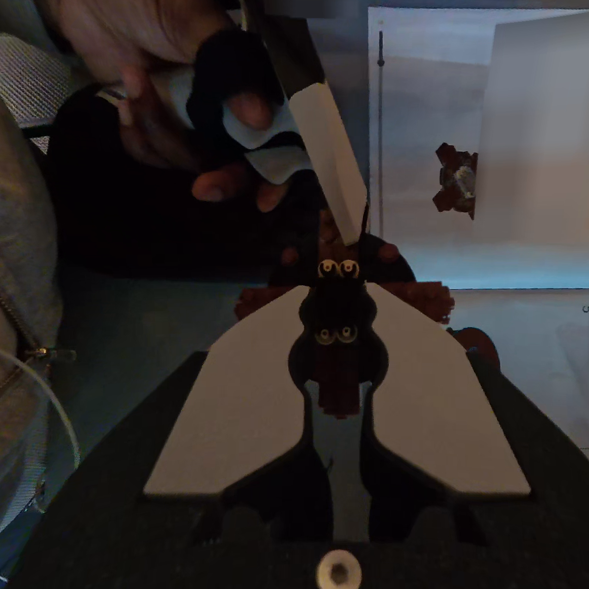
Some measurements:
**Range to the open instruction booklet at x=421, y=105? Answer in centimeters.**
Maybe 25.0 cm.

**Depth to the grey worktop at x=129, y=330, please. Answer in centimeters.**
Roughly 25.4 cm from the viewpoint.

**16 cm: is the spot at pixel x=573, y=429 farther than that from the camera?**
yep

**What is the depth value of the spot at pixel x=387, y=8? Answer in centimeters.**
The depth is 26.3 cm.

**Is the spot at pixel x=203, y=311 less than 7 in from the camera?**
nope

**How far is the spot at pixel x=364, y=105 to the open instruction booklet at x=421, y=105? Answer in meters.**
About 0.039 m apart.

